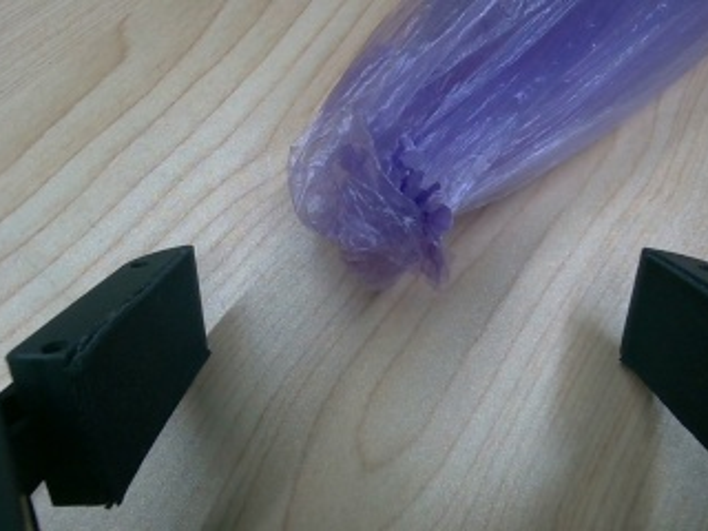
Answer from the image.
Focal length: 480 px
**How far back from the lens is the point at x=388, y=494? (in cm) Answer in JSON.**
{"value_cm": 8.8}

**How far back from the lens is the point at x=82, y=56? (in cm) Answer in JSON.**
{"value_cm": 13.9}

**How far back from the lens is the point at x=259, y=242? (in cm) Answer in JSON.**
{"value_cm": 11.2}

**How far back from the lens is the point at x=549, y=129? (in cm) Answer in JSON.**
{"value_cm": 11.1}

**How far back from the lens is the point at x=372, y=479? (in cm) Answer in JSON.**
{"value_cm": 8.9}

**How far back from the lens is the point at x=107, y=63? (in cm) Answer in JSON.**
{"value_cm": 13.8}

